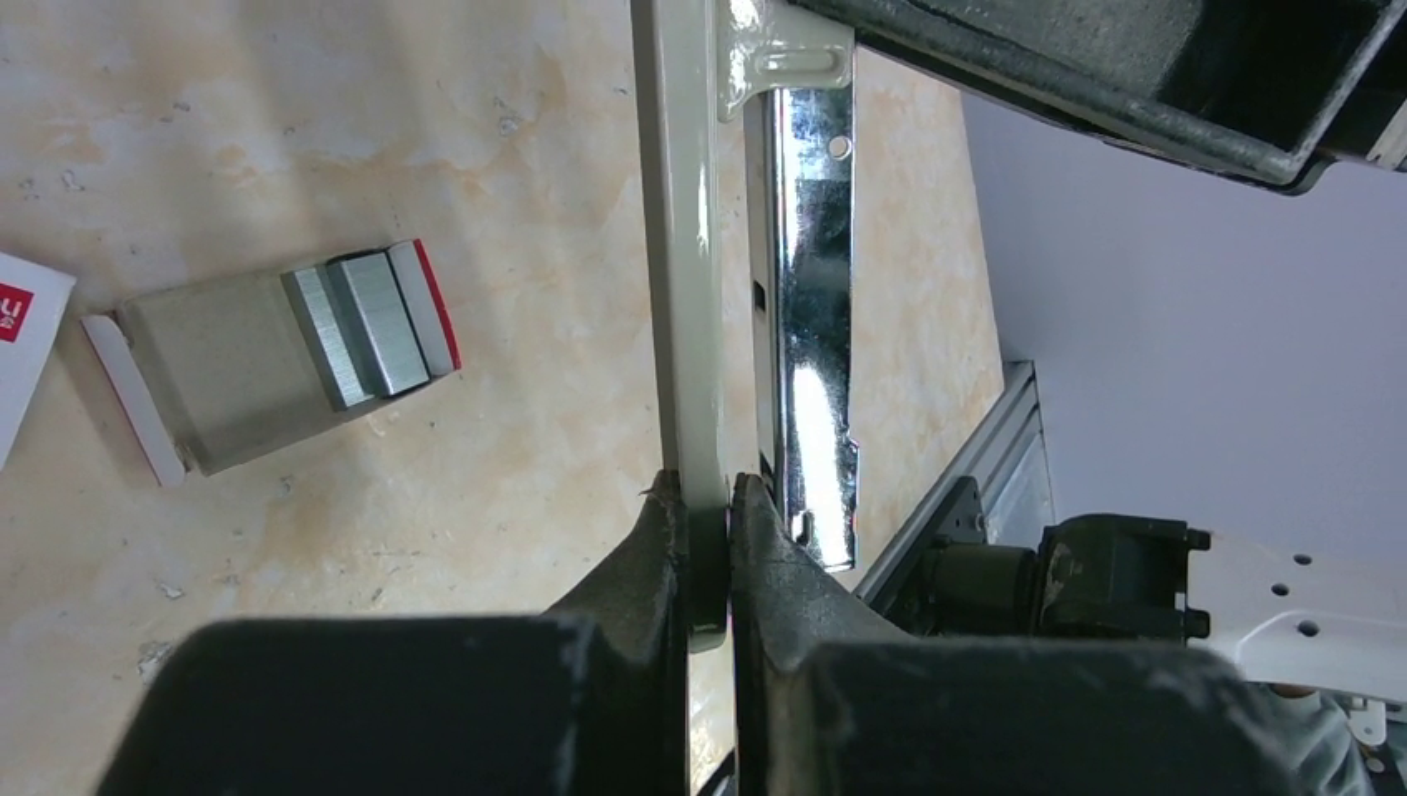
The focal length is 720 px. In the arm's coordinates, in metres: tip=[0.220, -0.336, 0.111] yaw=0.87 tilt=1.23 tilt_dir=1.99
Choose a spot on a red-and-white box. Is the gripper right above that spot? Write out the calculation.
Red-and-white box: pixel (37, 289)
Spot straight below the gripper: (715, 491)
Gap right in the picture ~ -0.098 m
Gap up in the picture ~ 0.037 m
Picture right, in the arm's axes = (cos(yaw), sin(yaw)) = (cos(0.87), sin(0.87)) = (0.645, 0.764)
Picture up, in the arm's axes = (-sin(yaw), cos(yaw)) = (-0.764, 0.645)
Move = gap right * picture right + gap up * picture up = -0.098 * (0.645, 0.764) + 0.037 * (-0.764, 0.645) = (-0.091, -0.051) m
New position = tip + move = (0.220, -0.336) + (-0.091, -0.051) = (0.129, -0.387) m
Length of the move = sqrt((-0.091)**2 + (-0.051)**2) = 0.104 m
Lined up (within 0.02 m)? 0.104 >= 0.02, so no
